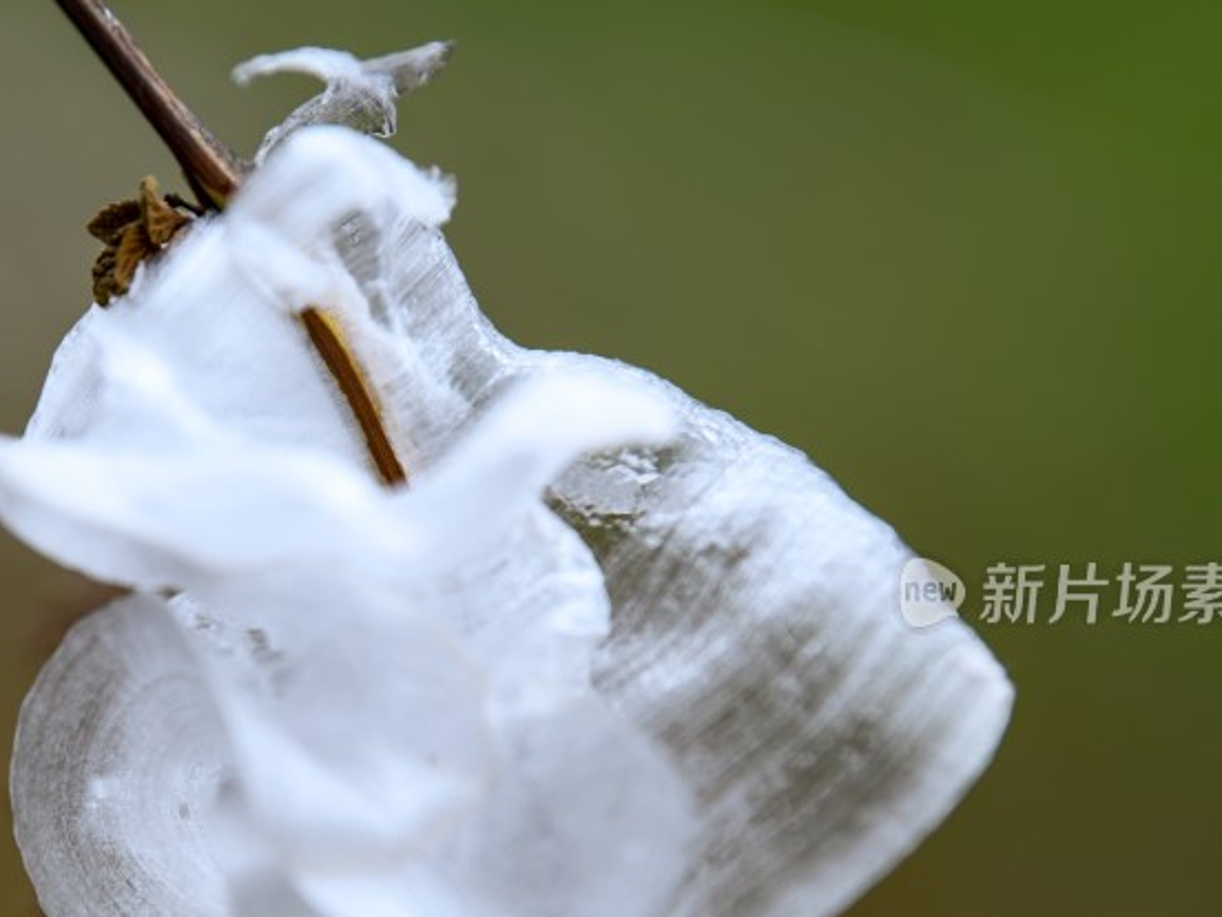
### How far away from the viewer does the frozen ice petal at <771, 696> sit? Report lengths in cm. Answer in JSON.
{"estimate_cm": 13.5}

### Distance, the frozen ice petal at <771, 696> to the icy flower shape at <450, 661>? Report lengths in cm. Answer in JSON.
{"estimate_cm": 1.8}

